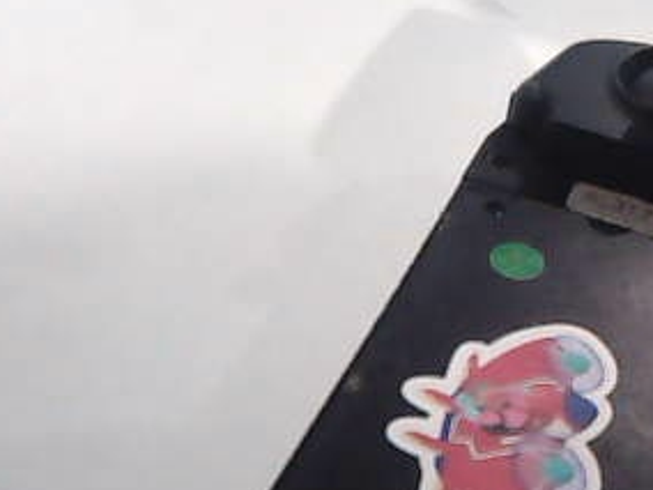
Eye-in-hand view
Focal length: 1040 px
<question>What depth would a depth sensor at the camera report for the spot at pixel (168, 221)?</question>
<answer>0.22 meters.</answer>
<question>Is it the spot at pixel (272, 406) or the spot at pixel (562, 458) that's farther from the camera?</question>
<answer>The spot at pixel (272, 406).</answer>
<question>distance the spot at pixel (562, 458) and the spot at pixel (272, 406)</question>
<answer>0.06 meters.</answer>
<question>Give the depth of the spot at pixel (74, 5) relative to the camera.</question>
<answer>0.27 meters.</answer>
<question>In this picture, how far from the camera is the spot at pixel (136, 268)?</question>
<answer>0.21 meters.</answer>
